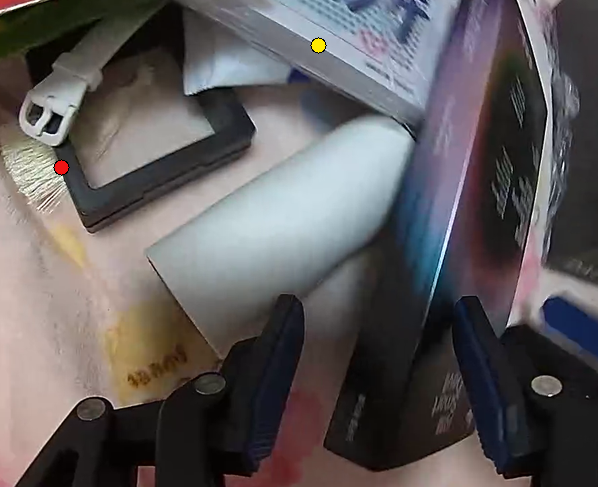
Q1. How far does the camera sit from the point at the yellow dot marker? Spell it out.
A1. Twelve centimetres

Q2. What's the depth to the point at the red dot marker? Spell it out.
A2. Twelve centimetres

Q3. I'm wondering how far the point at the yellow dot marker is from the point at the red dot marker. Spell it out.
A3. Nine centimetres

